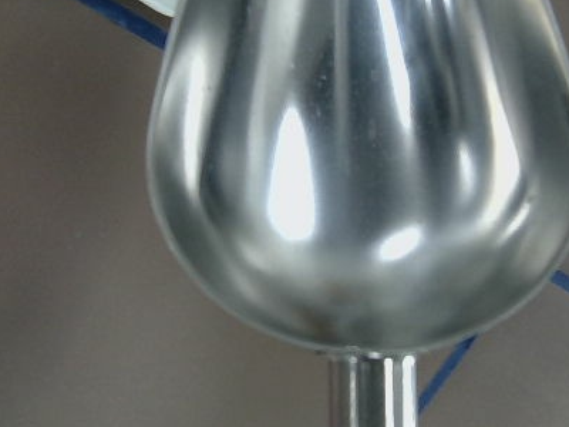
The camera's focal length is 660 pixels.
camera depth of the spot at pixel (x=322, y=80): 11 centimeters.
the spot at pixel (x=532, y=83)/the spot at pixel (x=171, y=333) farther from lens: The spot at pixel (x=171, y=333).
distance the spot at pixel (x=564, y=392) to the spot at pixel (x=171, y=333): 29 centimeters.
